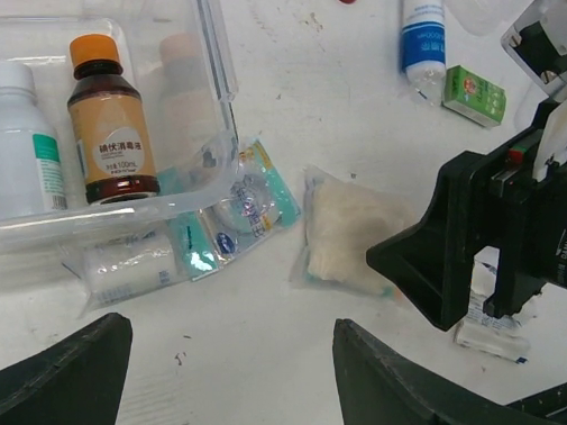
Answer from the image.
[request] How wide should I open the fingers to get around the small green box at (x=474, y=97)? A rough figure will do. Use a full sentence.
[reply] The small green box at (x=474, y=97) is approximately 4 centimetres in width.
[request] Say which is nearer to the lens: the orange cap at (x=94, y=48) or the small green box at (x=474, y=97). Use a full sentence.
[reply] Of the orange cap at (x=94, y=48) and the small green box at (x=474, y=97), the one in front from the camera's view is the orange cap.
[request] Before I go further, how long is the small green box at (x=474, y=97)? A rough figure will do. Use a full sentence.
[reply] A ruler laid along the small green box at (x=474, y=97) would read about 6 centimetres.
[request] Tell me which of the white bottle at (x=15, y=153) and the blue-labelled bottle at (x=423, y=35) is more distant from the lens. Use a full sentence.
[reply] Seen from the camera, of the white bottle at (x=15, y=153) and the blue-labelled bottle at (x=423, y=35) the further one is the blue-labelled bottle.
